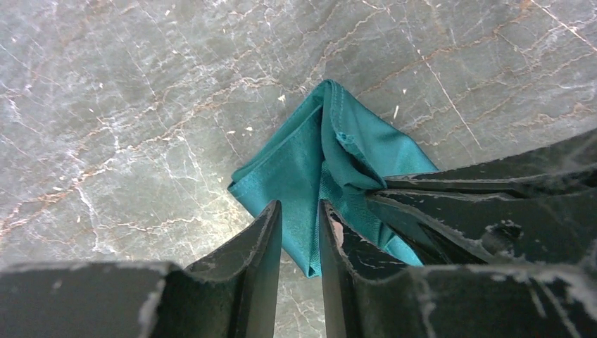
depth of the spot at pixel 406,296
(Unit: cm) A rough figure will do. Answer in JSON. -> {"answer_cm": 4}
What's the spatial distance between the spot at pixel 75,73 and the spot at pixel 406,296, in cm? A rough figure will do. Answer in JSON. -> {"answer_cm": 21}
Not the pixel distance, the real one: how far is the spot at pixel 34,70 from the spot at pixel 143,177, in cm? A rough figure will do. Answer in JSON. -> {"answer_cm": 9}
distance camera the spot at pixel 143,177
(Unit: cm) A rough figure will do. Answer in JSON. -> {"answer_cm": 18}
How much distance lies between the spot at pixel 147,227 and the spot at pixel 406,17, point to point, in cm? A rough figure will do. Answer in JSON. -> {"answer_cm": 20}
